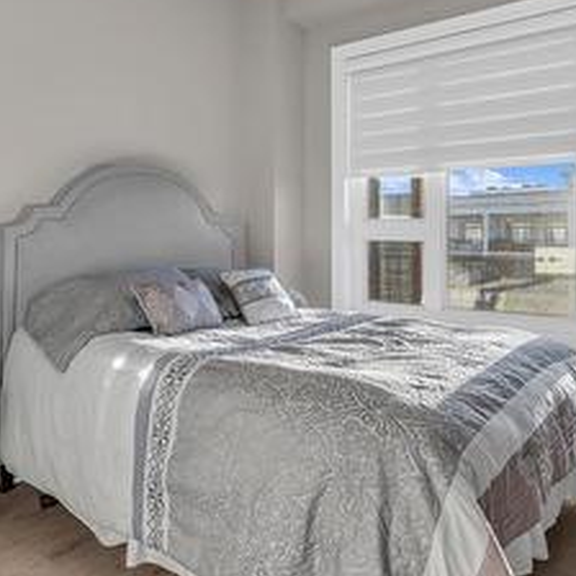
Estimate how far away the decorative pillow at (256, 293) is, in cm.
313.7
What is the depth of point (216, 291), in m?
3.189
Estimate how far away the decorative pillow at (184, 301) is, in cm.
271.1
